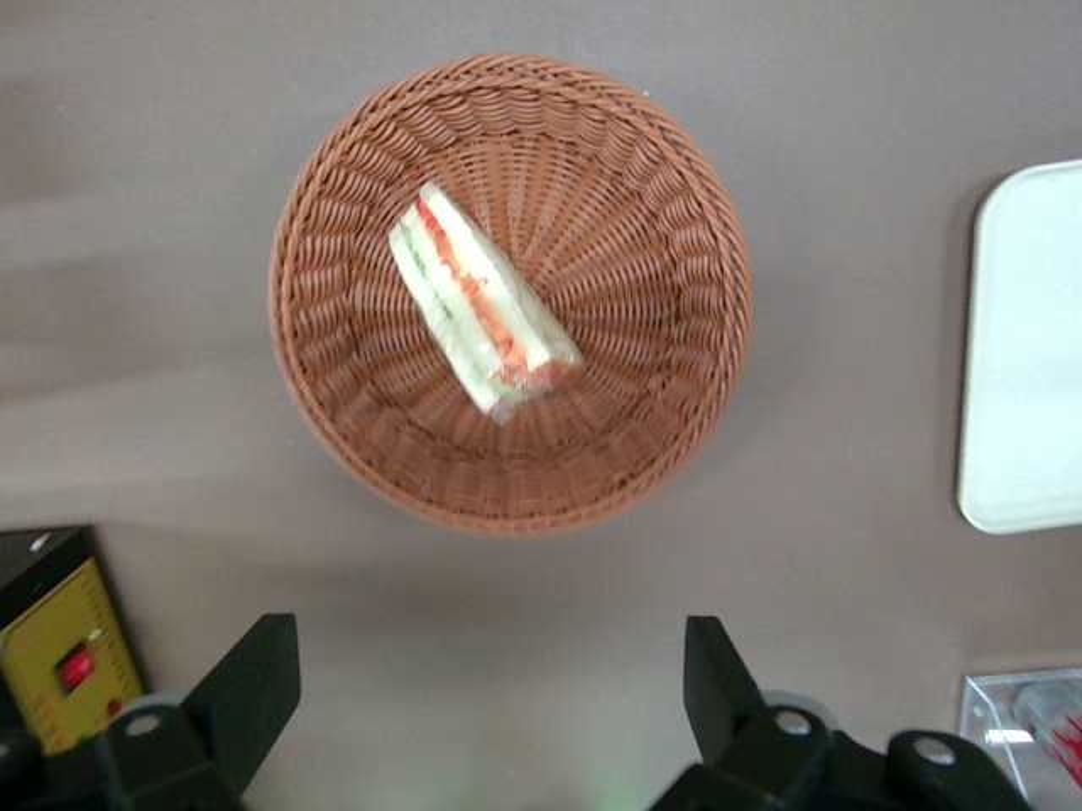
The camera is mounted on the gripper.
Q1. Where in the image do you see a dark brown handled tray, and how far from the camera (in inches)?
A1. No dark brown handled tray in view, so I can't say.

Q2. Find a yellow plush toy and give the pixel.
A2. No yellow plush toy in view, so I can't say.

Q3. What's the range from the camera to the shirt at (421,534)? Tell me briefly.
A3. This photo doesn't show any shirt.

Q4. Where in the image can you see the sandwich?
A4. (482,299)

Q5. Can the camera see the tray right now?
A5. yes

